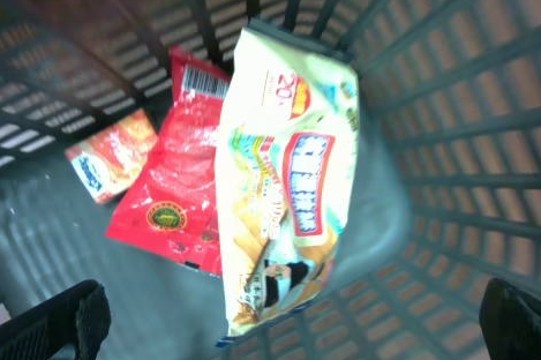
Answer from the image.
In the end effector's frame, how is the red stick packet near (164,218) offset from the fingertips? Left: 9.7 cm, down: 8.5 cm, forward: 16.2 cm.
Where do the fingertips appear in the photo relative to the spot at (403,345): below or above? Above.
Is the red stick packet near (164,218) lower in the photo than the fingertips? No.
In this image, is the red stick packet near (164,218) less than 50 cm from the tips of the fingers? Yes.
